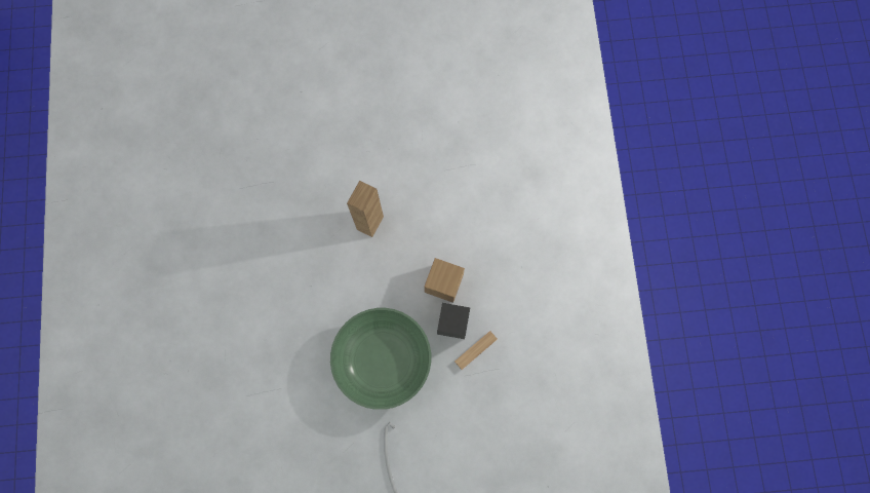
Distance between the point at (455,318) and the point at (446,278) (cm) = 5.3
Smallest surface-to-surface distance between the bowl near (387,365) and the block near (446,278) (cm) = 4.1
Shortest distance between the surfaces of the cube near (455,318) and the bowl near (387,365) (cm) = 1.5
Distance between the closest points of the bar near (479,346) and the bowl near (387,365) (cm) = 3.8
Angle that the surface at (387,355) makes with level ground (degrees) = 0
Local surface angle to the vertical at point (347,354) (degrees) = 50
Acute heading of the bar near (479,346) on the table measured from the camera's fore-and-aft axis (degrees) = 51
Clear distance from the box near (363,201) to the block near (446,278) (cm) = 9.3
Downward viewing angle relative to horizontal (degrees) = 76
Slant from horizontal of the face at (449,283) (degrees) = 0
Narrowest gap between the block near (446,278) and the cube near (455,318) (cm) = 0.8
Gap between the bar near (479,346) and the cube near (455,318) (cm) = 1.4
